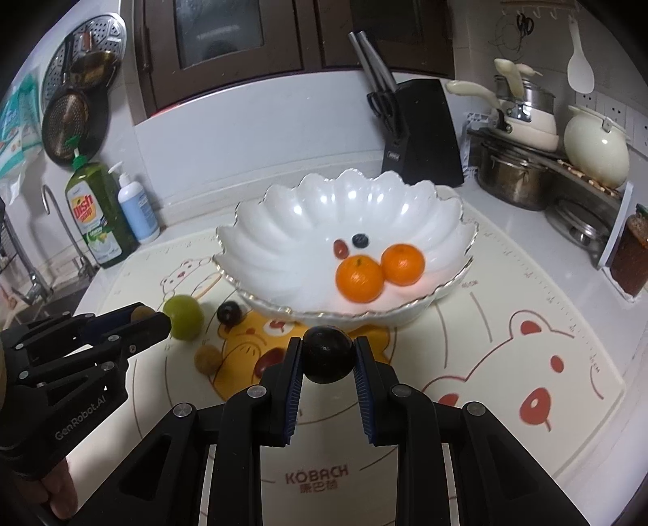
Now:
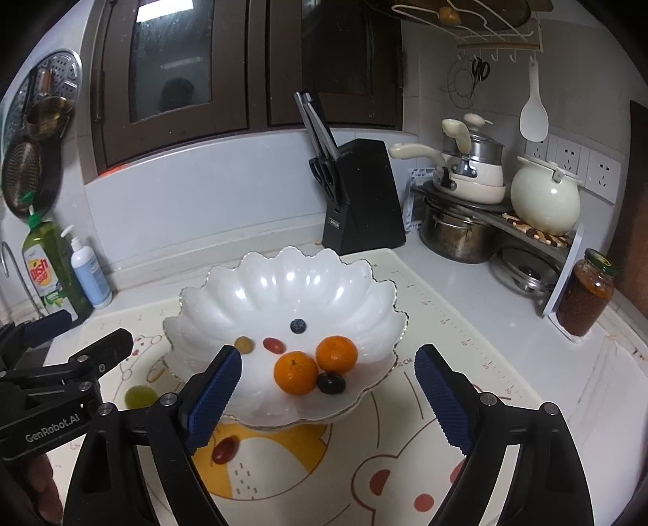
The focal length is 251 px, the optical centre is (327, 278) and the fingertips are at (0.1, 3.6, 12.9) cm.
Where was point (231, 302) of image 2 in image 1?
[289, 218]
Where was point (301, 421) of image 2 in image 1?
[368, 314]
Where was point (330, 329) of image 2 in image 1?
[396, 241]
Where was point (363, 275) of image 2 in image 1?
[427, 194]
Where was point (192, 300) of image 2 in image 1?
[248, 212]
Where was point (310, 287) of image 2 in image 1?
[373, 205]
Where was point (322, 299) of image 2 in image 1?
[386, 216]
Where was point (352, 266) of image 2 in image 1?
[416, 186]
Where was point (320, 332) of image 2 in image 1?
[385, 244]
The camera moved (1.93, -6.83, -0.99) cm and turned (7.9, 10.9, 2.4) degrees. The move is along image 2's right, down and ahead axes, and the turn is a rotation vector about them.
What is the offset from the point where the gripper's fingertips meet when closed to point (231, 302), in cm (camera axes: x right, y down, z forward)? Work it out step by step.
In image 1: (289, 218)
Lens distortion: small
Without the rotation = (289, 218) rotated by (-7.9, -10.9, -2.4) degrees = (238, 254)
Parallax in y = 254 − 302 = -48 px
Pixels from centre = 254 − 278 = -24 px
Depth = (focal length × move down − pixels from centre × move ahead) / parallax = (251 × (-6.83) − (-24) × (-0.99)) / (-48) = (-1714.33 − 23.76) / (-48) = -1738.09 / (-48) = 36.2 cm
Right of the camera ≈ -14.7 cm
Down from the camera ≈ 3.7 cm
Offset = (right, down, depth) − fingertips = (-14.7, 3.7, 36.2) − (0.1, 3.6, 12.9) = (-14.8, 0.1, 23.3) cm
Between the fingers? no
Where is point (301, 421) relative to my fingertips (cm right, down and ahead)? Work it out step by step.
In image 1: (368, 314)
Lens distortion: too large to triangulate
Depth ≈ 17.7 cm
Right of the camera ≈ -2.1 cm
Down from the camera ≈ 11.5 cm
Offset = (right, down, depth) − fingertips = (-2.1, 11.5, 17.7) − (0.1, 3.6, 12.9) = (-2.2, 7.9, 4.8) cm
Between the fingers? no
